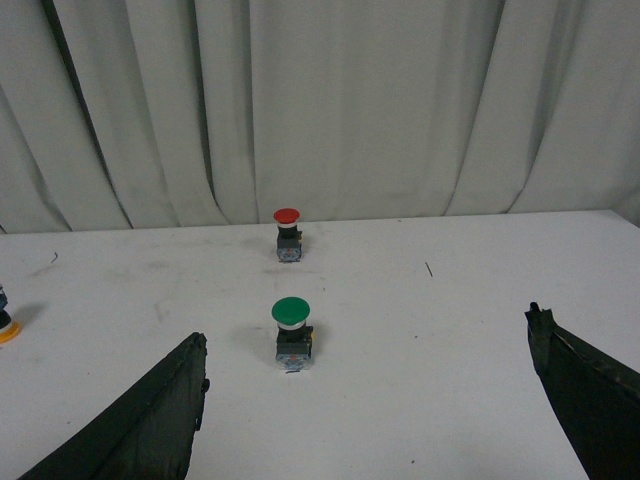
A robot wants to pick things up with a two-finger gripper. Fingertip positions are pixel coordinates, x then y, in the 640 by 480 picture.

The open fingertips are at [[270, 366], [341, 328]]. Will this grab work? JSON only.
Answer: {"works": false, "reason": "slips"}

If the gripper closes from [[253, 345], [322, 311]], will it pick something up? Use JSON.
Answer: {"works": true}

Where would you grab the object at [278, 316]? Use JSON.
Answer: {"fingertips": [[251, 341], [333, 326]]}

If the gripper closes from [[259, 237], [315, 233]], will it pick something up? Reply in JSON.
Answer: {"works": true}

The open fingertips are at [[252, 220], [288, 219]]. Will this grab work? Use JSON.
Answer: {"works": false, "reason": "misses"}

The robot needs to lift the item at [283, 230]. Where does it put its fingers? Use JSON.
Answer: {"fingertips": [[268, 233], [306, 230]]}

